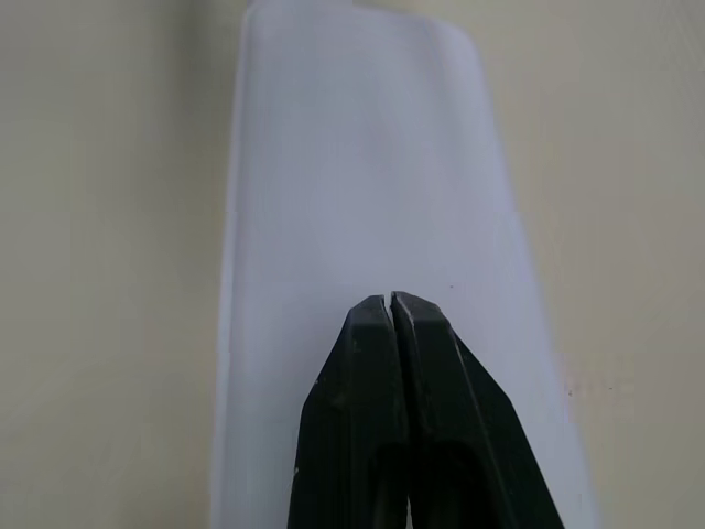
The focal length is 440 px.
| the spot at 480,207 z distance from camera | 14.7 cm. |
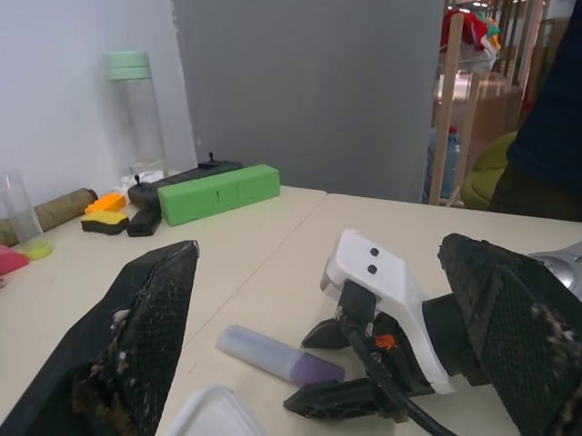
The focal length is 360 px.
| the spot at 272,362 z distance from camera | 29.0 cm. |
